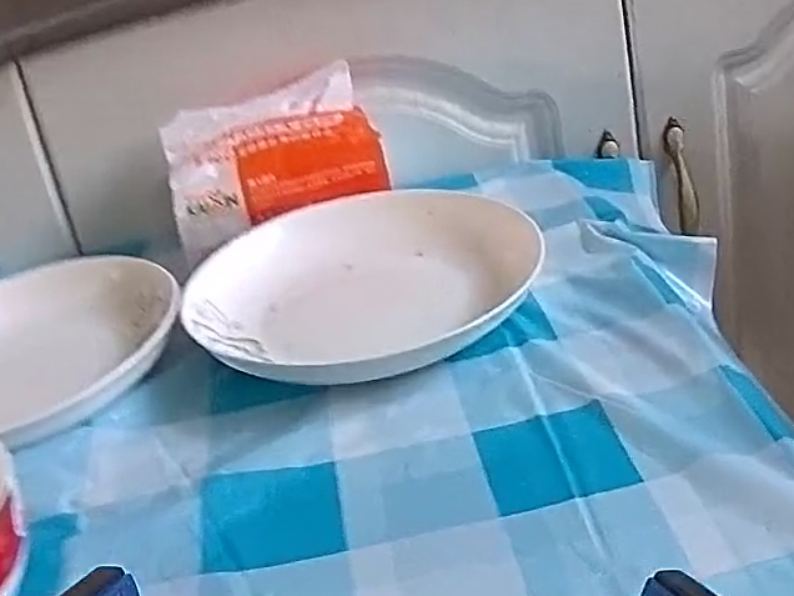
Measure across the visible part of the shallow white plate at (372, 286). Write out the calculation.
Physical size ≈ 17.7 cm
Opposite edges: (182, 318), (541, 258)
Apparent size = sqrt((541 - 182)^2 + (318 - 258)^2) = 364 px
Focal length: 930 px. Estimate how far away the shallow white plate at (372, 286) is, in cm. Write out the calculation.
Distance from the camera = focal length * physical size / apparent size = 930 * 17.7 / 364 = 45.2 cm
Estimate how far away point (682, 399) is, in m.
0.370
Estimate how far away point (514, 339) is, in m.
0.433
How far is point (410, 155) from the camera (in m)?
0.623
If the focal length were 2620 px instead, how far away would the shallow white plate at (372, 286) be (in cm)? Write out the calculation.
Distance from the camera = focal length * physical size / apparent size = 2620 * 17.7 / 364 = 127.4 cm
